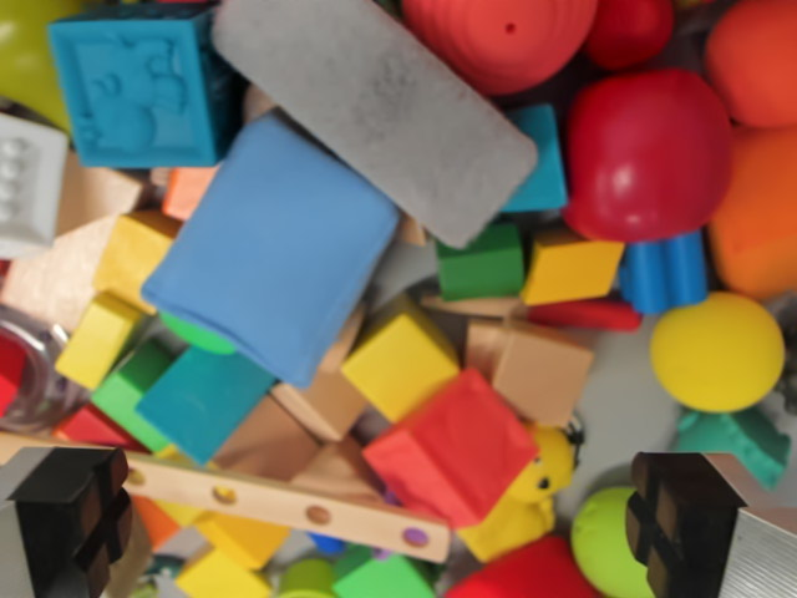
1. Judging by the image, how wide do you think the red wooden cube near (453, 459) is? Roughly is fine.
0.07 meters
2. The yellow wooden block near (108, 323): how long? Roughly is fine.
0.05 meters
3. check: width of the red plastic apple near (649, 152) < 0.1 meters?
yes
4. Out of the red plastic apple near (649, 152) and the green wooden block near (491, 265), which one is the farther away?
the green wooden block
